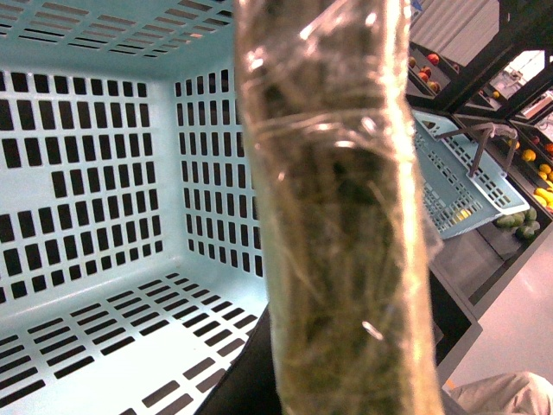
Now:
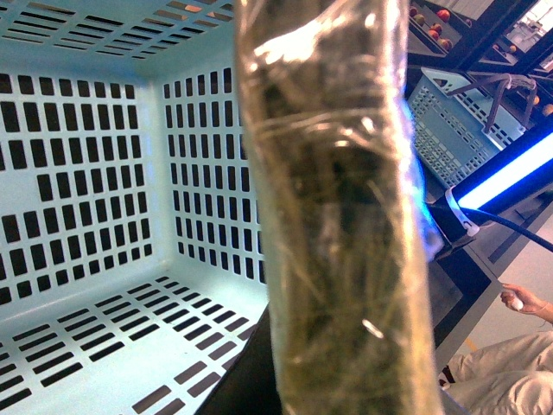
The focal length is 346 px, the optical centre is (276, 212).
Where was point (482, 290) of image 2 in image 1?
[463, 331]
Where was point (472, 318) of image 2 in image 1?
[452, 359]
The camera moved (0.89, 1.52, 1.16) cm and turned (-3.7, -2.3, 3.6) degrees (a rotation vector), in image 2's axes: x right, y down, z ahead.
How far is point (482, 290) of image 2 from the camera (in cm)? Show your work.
In image 1: (463, 331)
Lens distortion: small
Without the rotation = (463, 331) rotated by (3.7, 2.3, -3.6) degrees = (484, 297)
Disparity in y = 297 − 290 = 7 px, too small to triangulate
Estimated depth ≈ 62.8 cm
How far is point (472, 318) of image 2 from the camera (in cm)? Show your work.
In image 1: (452, 359)
Lens distortion: small
Without the rotation = (452, 359) rotated by (3.7, 2.3, -3.6) degrees = (474, 325)
Disparity in y = 325 − 318 = 7 px, too small to triangulate
Estimated depth ≈ 55.7 cm
